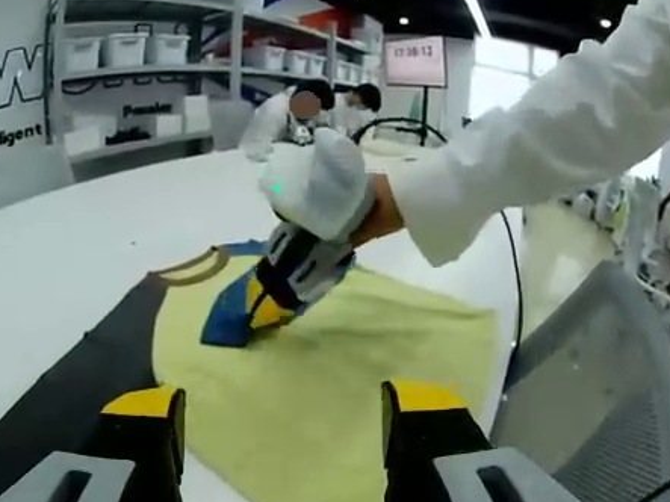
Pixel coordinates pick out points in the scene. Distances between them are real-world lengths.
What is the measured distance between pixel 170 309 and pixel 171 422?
0.311 m

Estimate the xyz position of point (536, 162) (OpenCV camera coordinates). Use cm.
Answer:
(18.2, -7.5, 23.8)

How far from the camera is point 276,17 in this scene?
7.896 feet

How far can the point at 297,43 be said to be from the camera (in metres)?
3.371

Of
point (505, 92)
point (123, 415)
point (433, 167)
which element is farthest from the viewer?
point (505, 92)

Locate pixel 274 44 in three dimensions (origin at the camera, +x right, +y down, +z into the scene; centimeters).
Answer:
(-63.3, -244.1, 318.2)

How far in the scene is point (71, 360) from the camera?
0.240m

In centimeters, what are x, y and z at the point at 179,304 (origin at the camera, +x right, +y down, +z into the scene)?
(-19.0, 6.8, 35.9)

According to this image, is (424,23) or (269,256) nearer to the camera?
(269,256)

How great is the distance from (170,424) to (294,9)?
470.3 centimetres

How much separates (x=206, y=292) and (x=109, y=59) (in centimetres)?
208.1

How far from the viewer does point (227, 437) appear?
220 mm

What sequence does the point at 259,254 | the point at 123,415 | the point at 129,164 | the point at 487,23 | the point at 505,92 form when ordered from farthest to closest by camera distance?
the point at 505,92 → the point at 487,23 → the point at 129,164 → the point at 259,254 → the point at 123,415

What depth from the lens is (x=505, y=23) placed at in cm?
372.1

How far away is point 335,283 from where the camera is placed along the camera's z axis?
0.948 feet

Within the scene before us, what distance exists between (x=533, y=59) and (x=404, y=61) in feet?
13.566

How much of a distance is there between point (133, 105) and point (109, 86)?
0.296 metres

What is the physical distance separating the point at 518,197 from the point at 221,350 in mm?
328

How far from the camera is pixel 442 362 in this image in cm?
32.8

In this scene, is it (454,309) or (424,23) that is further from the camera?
(424,23)

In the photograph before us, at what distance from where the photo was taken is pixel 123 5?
1.380 m

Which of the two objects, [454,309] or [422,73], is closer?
[454,309]

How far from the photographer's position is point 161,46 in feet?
5.533
